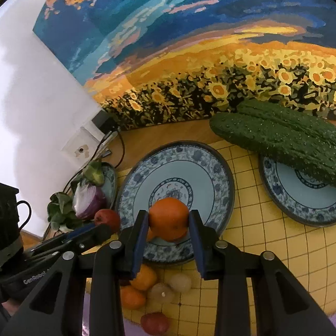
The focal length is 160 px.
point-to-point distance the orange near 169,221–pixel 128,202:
14.4 centimetres
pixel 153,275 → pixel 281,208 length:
15.6 centimetres
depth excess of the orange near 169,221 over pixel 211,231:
2.3 centimetres
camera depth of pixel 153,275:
15.0 centimetres
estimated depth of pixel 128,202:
24.3 centimetres
